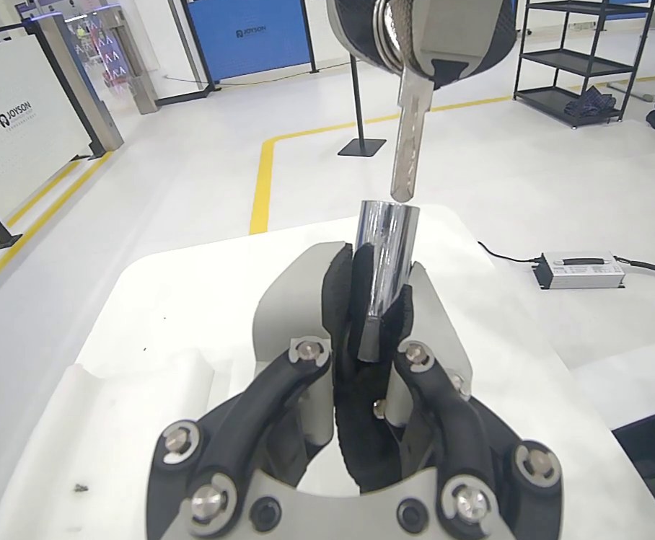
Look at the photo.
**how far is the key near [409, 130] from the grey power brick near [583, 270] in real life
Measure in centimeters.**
Roughly 140.0 cm in a straight line.

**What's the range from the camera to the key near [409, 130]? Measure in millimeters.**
About 104 mm from the camera.

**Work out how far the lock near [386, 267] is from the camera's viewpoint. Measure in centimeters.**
It's 11.3 cm away.

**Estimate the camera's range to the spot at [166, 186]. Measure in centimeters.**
That's 253.3 cm.

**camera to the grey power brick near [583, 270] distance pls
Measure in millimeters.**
Its depth is about 1178 mm.

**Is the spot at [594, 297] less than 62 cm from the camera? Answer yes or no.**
No

